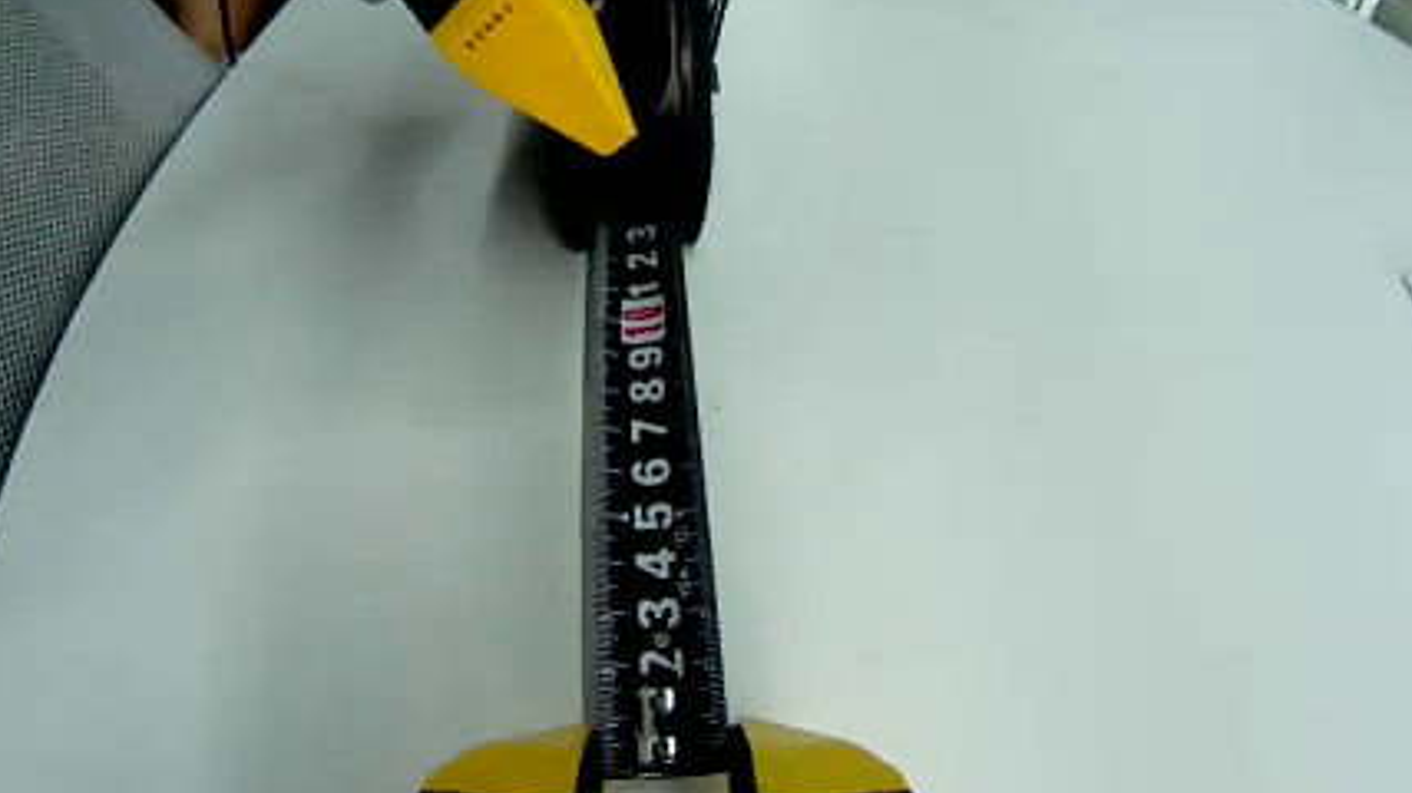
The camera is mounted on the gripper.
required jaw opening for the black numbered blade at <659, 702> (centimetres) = 2.2
